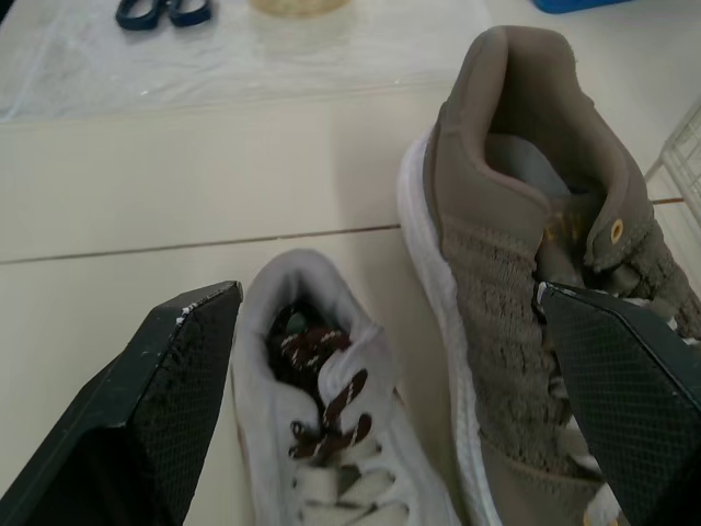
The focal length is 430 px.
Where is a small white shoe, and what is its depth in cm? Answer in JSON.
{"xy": [336, 459], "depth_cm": 14.3}
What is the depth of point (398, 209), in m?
0.25
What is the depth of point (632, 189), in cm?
15.5
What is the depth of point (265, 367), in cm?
16.5
